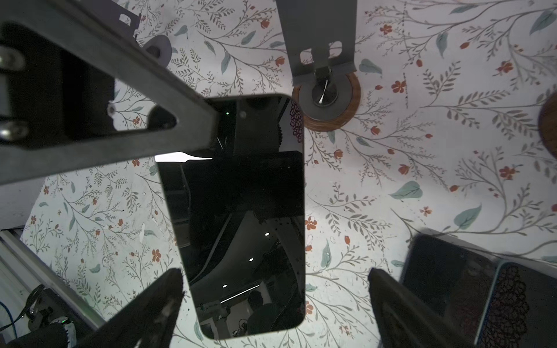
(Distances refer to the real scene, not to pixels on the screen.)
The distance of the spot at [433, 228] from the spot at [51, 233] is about 66.1 centimetres.
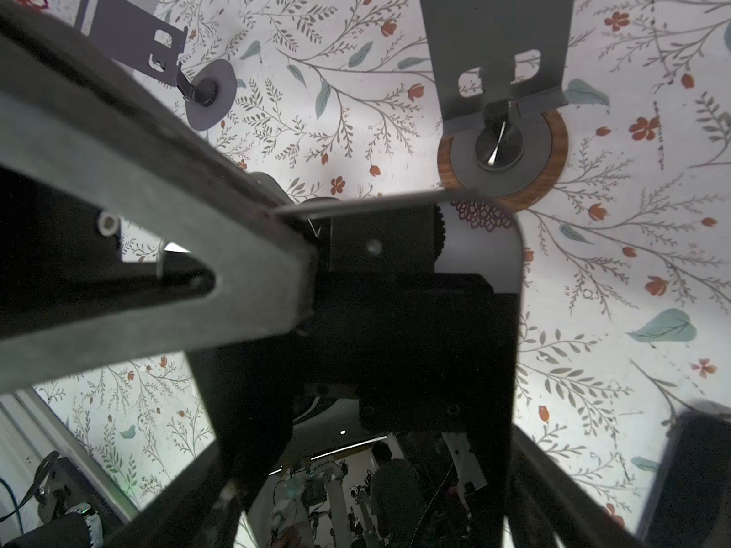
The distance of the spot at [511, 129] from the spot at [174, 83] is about 33.7 centimetres.
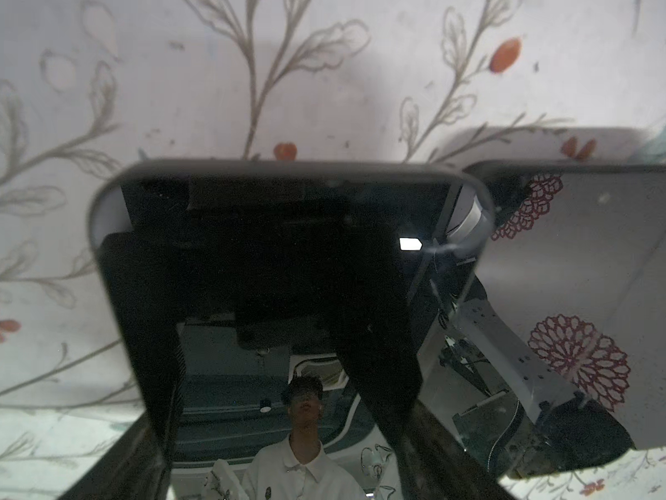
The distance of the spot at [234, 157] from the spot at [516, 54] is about 7.1 centimetres.
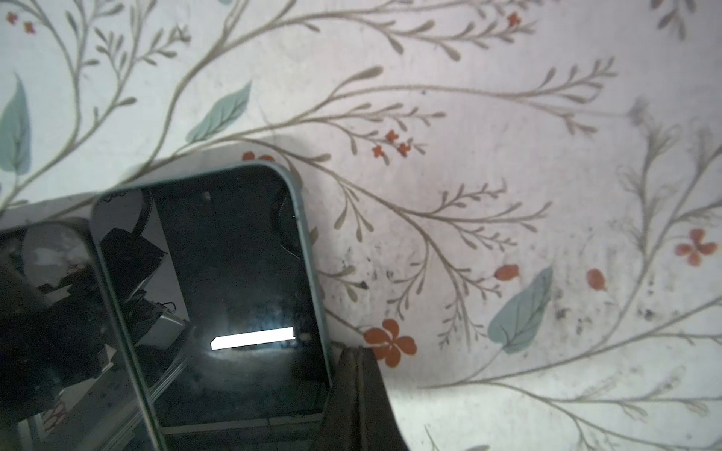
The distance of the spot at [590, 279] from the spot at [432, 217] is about 6.0 centimetres.
